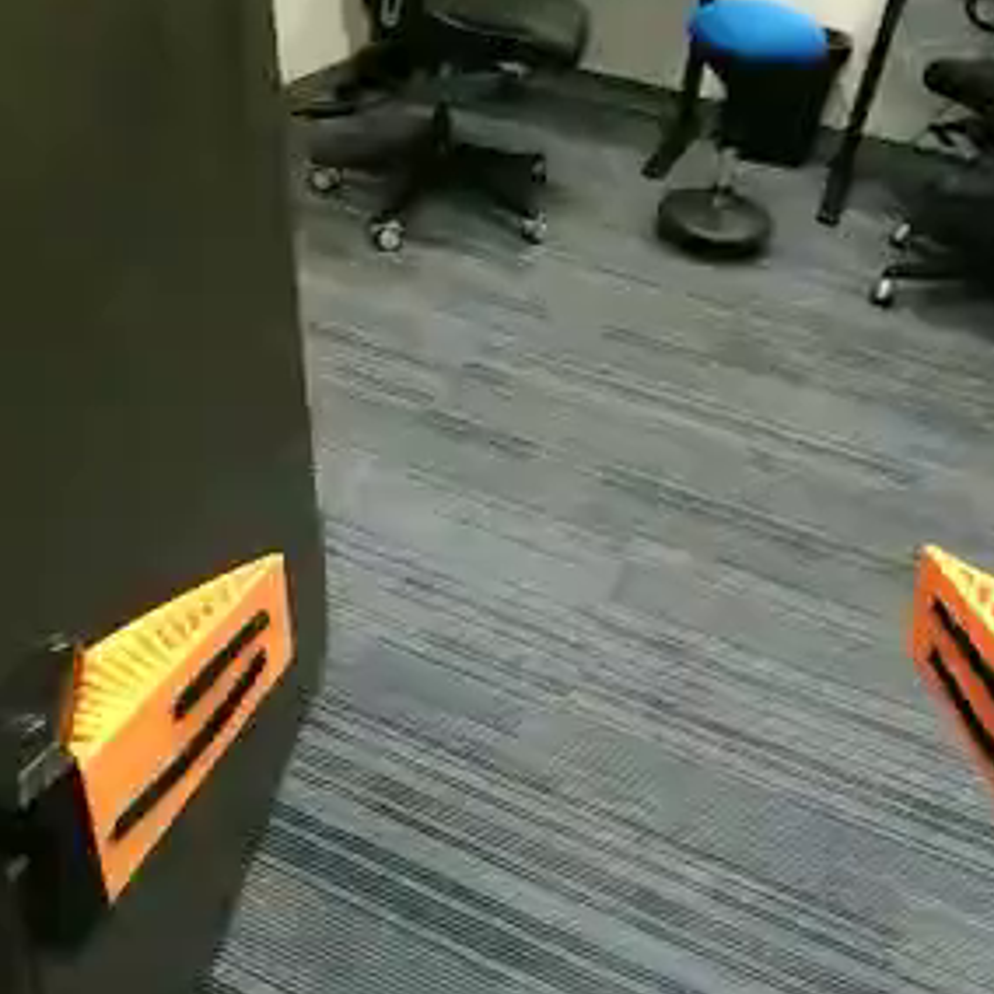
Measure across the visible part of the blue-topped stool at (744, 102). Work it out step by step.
True size ≈ 60.4 cm
Opposite edges: (687, 250), (782, 6)
Size in pixels = √((782 − 687)² + (250 − 6)²) = 262 px
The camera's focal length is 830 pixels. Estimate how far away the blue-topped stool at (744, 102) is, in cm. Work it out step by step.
Distance from the camera = focal length × true size / size in pixels = 830 × 60.4 / 262 = 191.3 cm
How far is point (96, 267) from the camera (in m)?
0.468
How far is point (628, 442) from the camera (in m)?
1.562
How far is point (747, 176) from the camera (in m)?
2.668
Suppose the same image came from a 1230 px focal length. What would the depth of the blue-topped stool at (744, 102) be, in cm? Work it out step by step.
Distance from the camera = focal length × true size / size in pixels = 1230 × 60.4 / 262 = 283.6 cm
